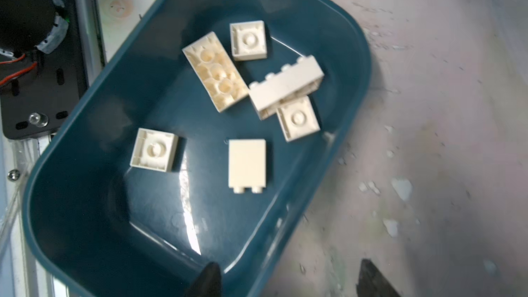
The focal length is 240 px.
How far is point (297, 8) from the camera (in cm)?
19.8
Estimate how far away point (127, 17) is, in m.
0.241
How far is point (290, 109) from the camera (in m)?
0.217
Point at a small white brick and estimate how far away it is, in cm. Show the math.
Position in the image: (245, 151)
Edges: (228, 166), (265, 166)
Size in the image = 265 - 228 = 37 px
True size ≈ 3.2 cm
Distance from the camera = focal length * true size / size in the image = 240 * 3.2 / 37 = 20.8 cm
